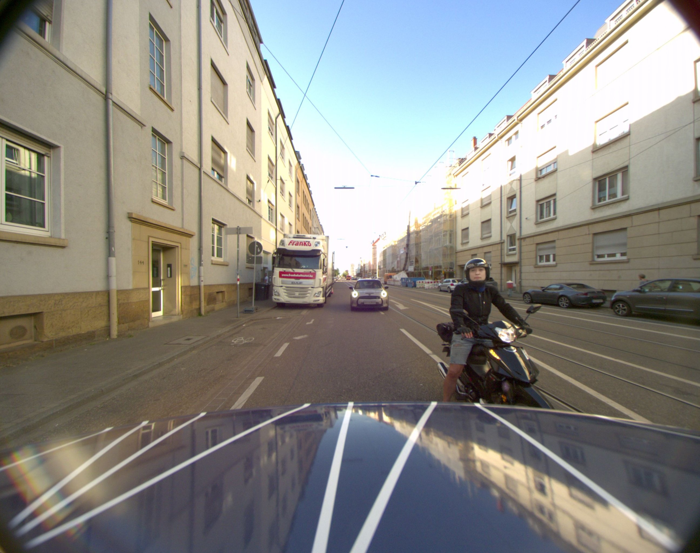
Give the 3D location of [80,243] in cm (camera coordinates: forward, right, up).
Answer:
(497, -548, 72)

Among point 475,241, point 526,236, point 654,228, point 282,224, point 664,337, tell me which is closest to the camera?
point 664,337

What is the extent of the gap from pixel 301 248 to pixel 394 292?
16203 mm

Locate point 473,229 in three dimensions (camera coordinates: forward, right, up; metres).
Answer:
(27.19, 13.55, 5.50)

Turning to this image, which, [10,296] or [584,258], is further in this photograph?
[584,258]

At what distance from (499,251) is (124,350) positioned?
25.9 m

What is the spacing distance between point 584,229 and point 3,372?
22834 millimetres

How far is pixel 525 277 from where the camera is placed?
1962 cm

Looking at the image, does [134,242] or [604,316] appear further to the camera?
[604,316]

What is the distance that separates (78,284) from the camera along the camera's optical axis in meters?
4.95

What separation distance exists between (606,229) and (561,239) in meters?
2.82

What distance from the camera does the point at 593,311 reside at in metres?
11.6

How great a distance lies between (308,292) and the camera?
37.7 ft

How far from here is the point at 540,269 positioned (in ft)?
59.3

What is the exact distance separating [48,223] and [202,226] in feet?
16.2

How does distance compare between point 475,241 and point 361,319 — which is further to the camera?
point 475,241

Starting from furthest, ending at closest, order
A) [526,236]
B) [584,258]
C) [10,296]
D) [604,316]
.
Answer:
1. [526,236]
2. [584,258]
3. [604,316]
4. [10,296]

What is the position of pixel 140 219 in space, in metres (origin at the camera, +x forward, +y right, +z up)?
(6.55, -5.61, 1.58)

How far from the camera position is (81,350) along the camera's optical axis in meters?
4.96

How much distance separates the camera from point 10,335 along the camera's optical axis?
13.3 feet

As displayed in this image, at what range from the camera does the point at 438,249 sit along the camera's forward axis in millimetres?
32294

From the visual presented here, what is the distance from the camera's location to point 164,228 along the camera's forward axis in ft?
24.5

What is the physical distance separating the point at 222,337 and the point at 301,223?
92.3ft
